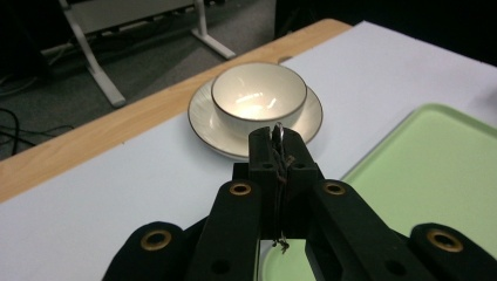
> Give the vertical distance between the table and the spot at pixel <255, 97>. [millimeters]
Its height is 37 millimeters.
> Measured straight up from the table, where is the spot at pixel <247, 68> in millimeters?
Its height is 71 millimeters.
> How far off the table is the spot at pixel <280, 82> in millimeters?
It's 59 millimeters up.
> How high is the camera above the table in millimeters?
It's 258 millimeters up.
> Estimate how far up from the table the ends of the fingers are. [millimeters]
The drop is 169 millimeters.
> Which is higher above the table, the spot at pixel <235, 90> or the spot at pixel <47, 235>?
It's the spot at pixel <235, 90>.
